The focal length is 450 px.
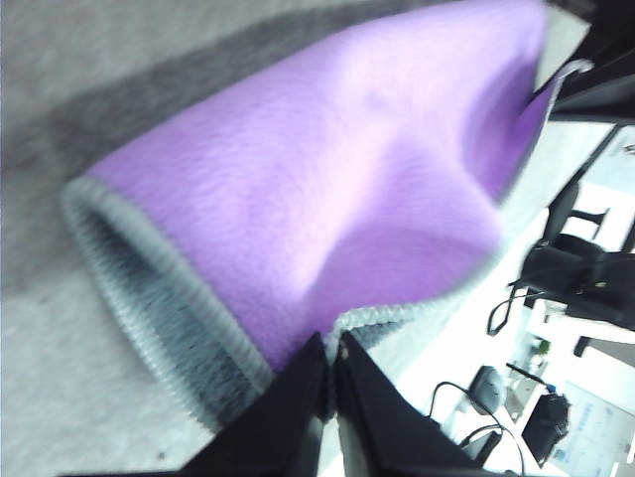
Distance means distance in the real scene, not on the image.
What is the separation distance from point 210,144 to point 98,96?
2.7 centimetres

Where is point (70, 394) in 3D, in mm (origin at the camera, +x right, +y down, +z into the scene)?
(-75, 45, 131)

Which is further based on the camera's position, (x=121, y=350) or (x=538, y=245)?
(x=538, y=245)

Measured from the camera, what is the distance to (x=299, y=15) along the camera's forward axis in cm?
14.4

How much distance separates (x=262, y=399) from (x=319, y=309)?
0.050m

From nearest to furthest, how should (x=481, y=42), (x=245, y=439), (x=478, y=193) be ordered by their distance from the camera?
(x=245, y=439), (x=478, y=193), (x=481, y=42)

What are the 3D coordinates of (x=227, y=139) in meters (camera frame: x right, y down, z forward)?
(-0.027, -0.026, 0.120)

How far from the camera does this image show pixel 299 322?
0.126 meters

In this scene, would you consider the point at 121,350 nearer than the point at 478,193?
Yes

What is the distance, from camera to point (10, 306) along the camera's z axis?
4.28 inches

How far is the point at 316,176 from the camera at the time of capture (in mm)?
144

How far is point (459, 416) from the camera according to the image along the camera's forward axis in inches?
24.23

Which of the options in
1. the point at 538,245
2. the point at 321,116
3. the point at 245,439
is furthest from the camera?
the point at 538,245

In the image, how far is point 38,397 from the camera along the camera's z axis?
0.404 feet

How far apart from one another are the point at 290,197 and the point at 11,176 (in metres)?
0.068

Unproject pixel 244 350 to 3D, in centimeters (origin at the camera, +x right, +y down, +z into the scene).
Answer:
(-2.1, 2.7, 10.8)

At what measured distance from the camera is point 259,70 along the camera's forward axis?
139 mm

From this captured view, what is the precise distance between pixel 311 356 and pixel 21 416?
0.082 metres

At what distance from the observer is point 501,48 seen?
0.733ft

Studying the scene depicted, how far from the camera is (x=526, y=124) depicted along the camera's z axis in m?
0.256

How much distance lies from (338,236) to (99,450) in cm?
10.5

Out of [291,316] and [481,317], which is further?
[481,317]
